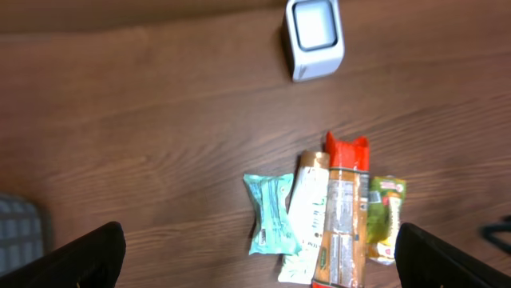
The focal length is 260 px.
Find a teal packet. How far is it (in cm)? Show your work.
Location: (274, 238)
Endpoints: (269, 176), (275, 253)
Apparent span = sqrt((275 - 269)^2 + (253 - 176)^2) = 77 px
Real span ≈ 12.0 cm
Depth = focal length * real span / apparent span = 260 * 12.0 / 77 = 40.5 cm
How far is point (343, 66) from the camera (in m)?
0.503
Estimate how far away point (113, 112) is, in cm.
46.2
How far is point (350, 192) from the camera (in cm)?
41.1
